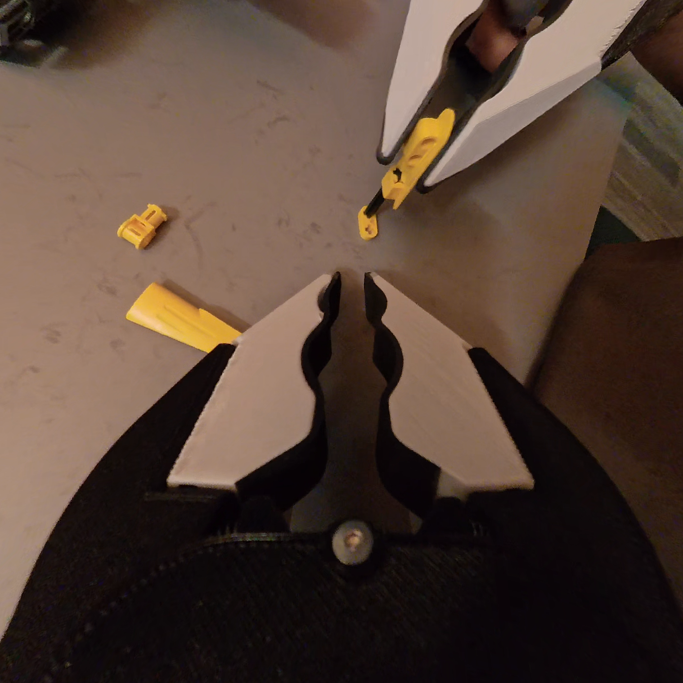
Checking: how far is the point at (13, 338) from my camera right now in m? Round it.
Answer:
0.11 m
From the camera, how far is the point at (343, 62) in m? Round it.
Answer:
0.17 m
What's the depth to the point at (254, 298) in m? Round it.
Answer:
0.14 m
